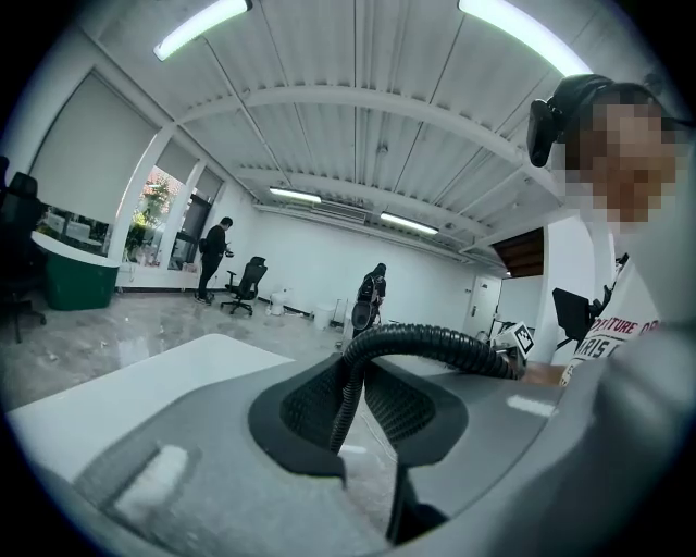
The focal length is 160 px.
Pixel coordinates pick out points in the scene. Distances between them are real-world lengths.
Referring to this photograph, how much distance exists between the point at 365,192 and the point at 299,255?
2357 mm

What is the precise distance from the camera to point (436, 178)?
2.030m

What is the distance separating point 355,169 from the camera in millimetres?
2369

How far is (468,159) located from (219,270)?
16.960ft

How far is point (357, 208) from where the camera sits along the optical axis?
3314mm

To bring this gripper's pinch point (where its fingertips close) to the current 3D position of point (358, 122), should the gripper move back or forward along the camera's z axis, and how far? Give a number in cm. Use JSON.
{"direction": "forward", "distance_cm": 136.4}

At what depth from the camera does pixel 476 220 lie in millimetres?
2598

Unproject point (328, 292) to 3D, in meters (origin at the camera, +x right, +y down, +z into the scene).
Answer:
(-0.528, 0.461, 4.132)

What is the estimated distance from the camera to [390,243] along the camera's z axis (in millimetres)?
4216

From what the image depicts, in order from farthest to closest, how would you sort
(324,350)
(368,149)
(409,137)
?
(324,350), (368,149), (409,137)

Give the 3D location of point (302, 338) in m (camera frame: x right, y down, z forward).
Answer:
(-0.812, 1.128, 2.674)

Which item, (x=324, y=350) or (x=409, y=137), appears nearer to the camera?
(x=409, y=137)

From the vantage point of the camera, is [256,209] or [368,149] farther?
[256,209]

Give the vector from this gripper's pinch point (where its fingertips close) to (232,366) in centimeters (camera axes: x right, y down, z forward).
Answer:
(-65.7, 45.7, 61.1)

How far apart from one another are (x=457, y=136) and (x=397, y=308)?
12.206ft

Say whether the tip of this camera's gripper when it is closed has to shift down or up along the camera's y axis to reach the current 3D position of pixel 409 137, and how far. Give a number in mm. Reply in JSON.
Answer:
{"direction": "up", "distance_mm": 1635}

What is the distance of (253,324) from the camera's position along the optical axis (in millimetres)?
2583

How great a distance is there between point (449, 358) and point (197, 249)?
4.423 meters

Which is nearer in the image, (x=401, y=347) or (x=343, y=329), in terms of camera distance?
(x=401, y=347)

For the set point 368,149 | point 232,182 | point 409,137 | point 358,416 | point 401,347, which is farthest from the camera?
point 232,182

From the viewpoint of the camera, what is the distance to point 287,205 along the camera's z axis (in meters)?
4.071

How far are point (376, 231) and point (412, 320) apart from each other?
2.507 metres

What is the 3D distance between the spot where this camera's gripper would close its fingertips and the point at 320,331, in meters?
3.481

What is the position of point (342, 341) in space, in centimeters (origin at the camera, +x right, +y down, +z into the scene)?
(-15.2, 133.1, 310.4)

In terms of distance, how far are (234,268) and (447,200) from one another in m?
5.097

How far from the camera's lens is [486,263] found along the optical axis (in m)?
4.049

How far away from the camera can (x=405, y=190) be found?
256.8cm
